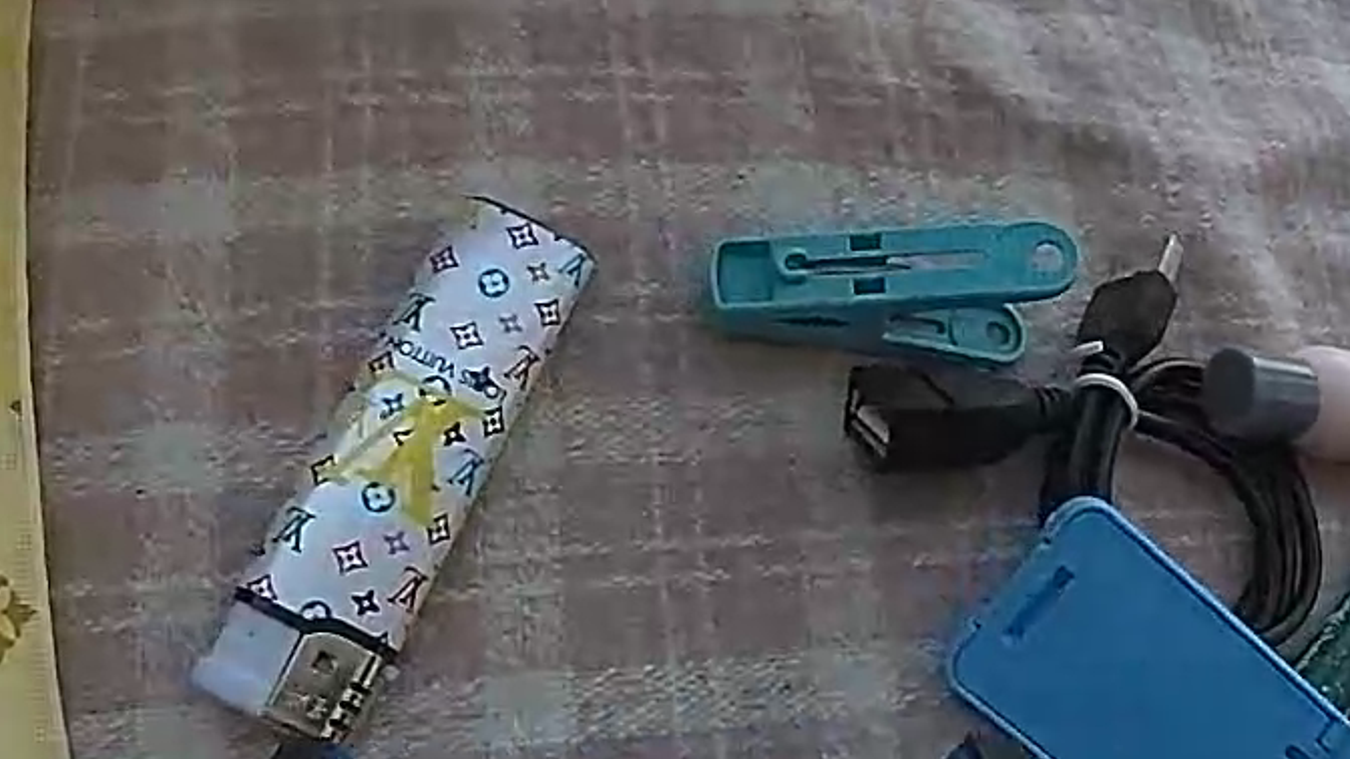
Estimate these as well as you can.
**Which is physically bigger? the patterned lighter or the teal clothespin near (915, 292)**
The patterned lighter.

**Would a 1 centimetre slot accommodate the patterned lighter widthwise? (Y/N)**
N.

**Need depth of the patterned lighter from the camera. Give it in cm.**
15.6 centimetres.

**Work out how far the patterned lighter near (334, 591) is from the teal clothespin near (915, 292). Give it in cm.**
9.2 centimetres.

